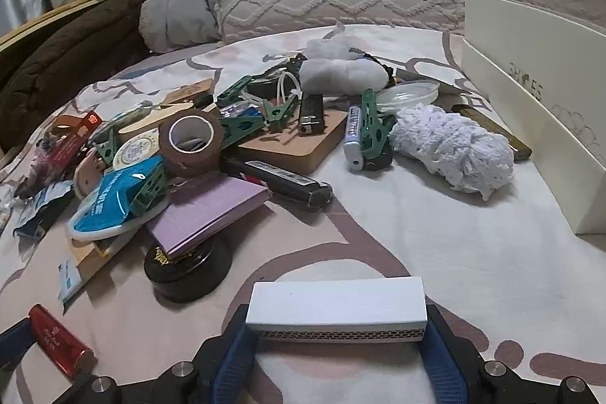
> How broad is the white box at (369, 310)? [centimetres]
2 centimetres.
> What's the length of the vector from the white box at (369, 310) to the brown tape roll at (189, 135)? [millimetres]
150 millimetres.
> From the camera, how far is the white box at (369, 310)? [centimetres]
10 centimetres.
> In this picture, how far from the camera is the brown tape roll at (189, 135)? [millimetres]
163 millimetres.
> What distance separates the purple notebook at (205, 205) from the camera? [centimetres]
16 centimetres.
